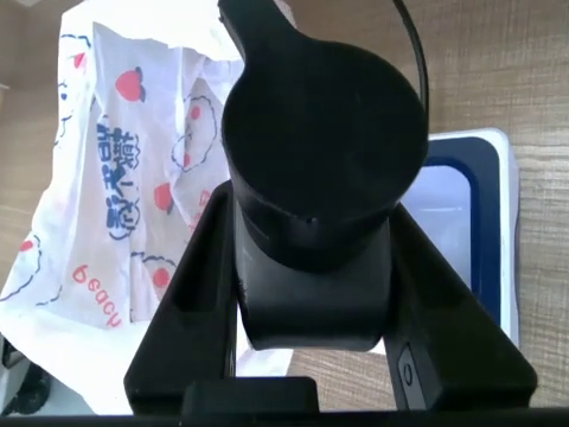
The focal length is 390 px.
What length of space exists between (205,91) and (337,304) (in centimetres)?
31.9

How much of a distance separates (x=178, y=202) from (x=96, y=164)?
78 mm

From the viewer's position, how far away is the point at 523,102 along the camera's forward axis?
225mm

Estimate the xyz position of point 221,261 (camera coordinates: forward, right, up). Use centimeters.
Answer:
(9.5, -1.6, -1.2)

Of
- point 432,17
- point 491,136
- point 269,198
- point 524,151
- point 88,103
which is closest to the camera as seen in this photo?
point 269,198

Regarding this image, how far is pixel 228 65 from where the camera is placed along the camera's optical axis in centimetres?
34.9

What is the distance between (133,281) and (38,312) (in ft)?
0.255

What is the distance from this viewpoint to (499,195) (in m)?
0.164

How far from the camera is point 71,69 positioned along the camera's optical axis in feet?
1.004

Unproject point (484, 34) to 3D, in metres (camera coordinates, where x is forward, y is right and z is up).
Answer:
(0.243, 0.124, 0.111)

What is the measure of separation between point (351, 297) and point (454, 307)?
0.022m

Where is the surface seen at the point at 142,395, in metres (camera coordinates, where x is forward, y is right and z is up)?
(0.066, -0.025, -0.032)

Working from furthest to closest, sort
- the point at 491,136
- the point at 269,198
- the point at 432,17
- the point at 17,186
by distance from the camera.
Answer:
the point at 17,186
the point at 432,17
the point at 491,136
the point at 269,198

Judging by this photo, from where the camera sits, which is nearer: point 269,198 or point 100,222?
point 269,198

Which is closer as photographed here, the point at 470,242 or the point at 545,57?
the point at 470,242

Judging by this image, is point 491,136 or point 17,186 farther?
point 17,186

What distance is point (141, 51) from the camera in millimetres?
334

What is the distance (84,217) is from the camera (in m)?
0.332

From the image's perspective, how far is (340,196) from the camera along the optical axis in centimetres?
5.7

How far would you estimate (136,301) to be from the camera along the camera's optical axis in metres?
0.337

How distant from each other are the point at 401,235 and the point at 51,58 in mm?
658

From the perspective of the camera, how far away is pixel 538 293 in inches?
8.09

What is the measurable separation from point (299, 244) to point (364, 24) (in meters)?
0.272
